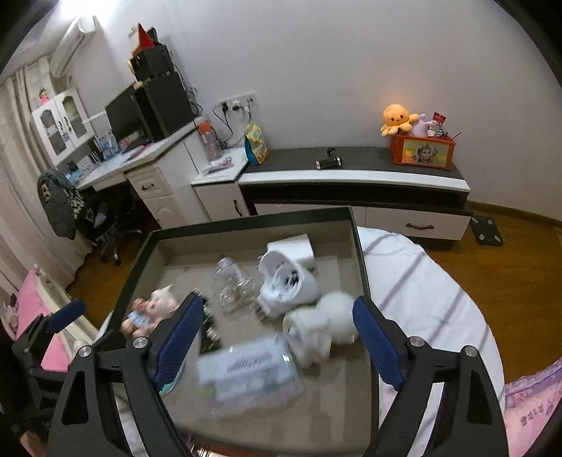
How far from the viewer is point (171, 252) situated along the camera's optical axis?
0.31 meters

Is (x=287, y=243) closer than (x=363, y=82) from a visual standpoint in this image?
Yes

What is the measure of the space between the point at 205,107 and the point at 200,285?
1.32 meters

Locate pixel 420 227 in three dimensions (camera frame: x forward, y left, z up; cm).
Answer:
(92.3, -73.0, 6.7)

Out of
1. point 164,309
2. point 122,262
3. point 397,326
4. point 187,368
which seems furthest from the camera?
point 122,262

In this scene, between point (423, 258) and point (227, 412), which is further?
point (423, 258)

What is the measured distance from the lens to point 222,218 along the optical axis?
1320 millimetres

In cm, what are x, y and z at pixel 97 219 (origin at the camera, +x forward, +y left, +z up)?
(130.1, 144.7, 17.4)

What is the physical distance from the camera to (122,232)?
1634 millimetres

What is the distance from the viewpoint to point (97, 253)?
5.774 feet

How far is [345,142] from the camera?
3.655 feet

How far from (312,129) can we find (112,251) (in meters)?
2.01

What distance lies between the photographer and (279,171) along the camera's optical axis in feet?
3.48

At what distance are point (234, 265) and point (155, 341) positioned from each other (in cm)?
17.4

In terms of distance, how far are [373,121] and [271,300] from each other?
3.834ft

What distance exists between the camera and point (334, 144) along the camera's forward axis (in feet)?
3.75

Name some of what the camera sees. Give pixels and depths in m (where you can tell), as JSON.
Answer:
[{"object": "dark shallow box", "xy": [358, 246], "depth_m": 0.193}, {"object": "red toy box", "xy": [422, 151], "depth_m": 0.802}, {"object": "clear plastic case", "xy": [249, 373]}, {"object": "clear bottle", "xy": [234, 285]}, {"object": "pig doll", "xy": [149, 313], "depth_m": 0.211}]

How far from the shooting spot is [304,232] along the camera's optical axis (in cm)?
25.5
